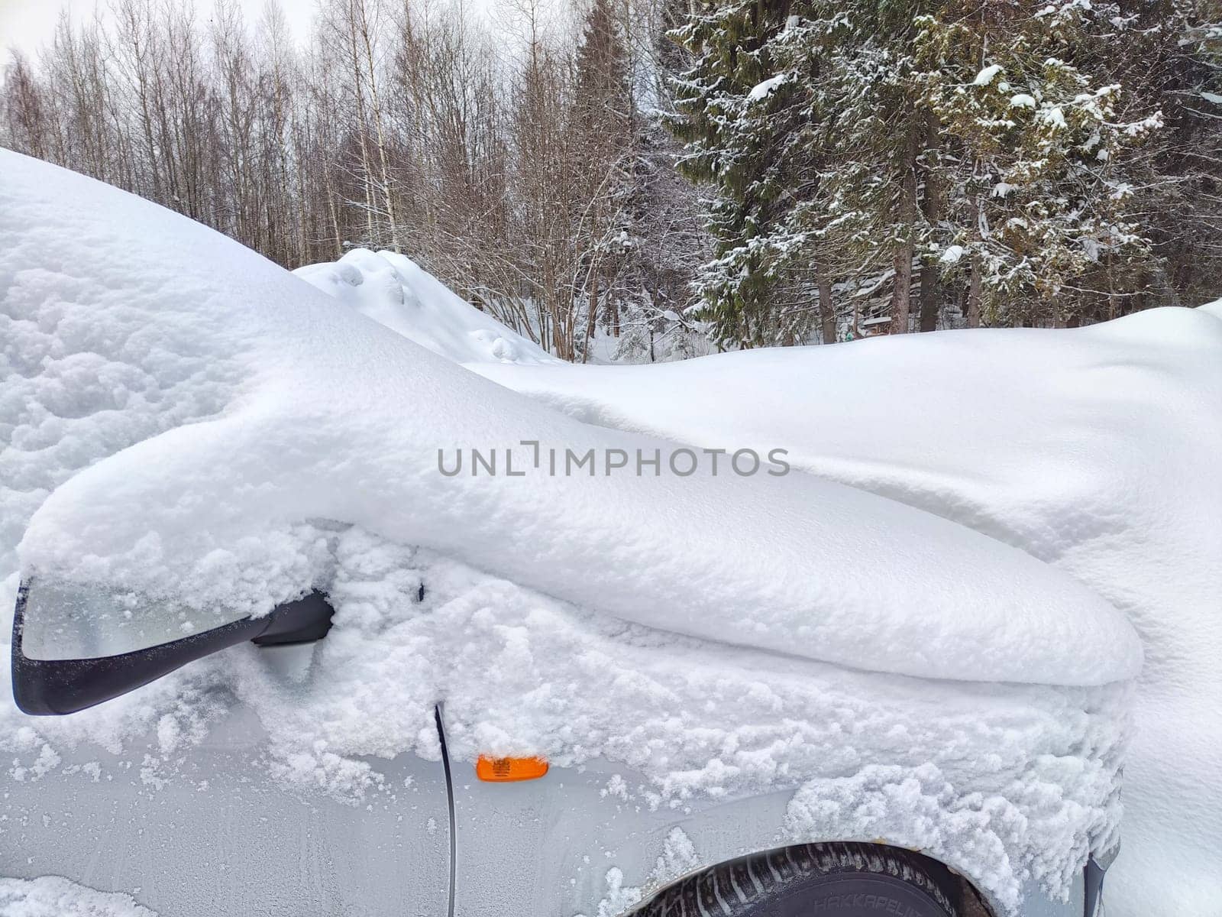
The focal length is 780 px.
What's your best estimate of how long the black side mirror near (147,662) is?
Answer: 25.0 centimeters
What depth does the camera see the black side mirror near (147,662) at?
Answer: 60.4 centimeters
